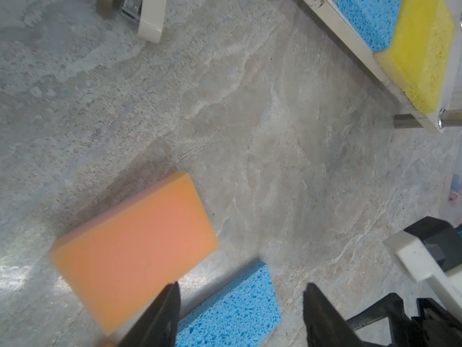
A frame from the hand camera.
sideways alignment to the blue sponge at (367, 1): 0.115 m right.
distance, fingertips to the yellow sponge at (413, 61): 0.296 m.
the blue sponge at (367, 1) distance to camera: 0.195 m.
